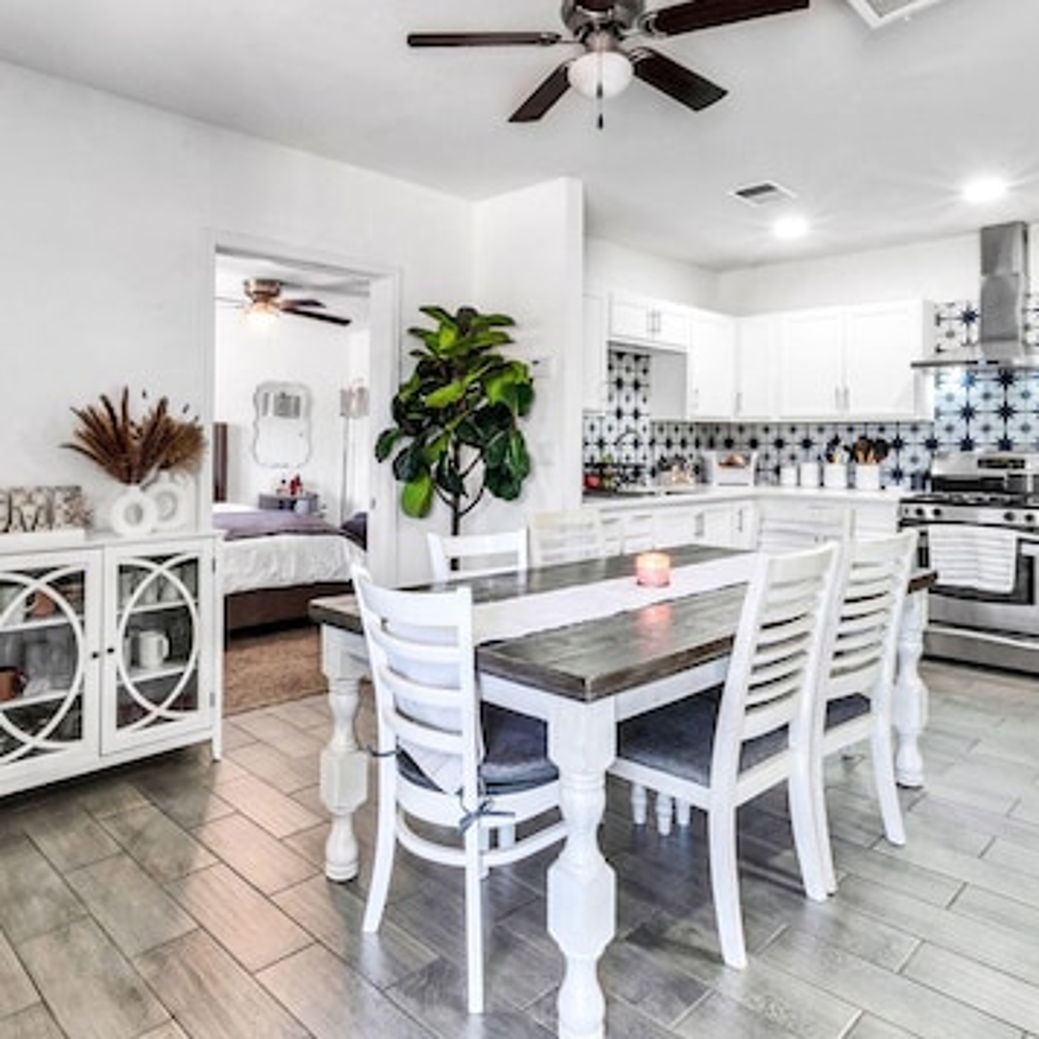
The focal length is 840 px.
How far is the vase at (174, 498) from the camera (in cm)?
328.7
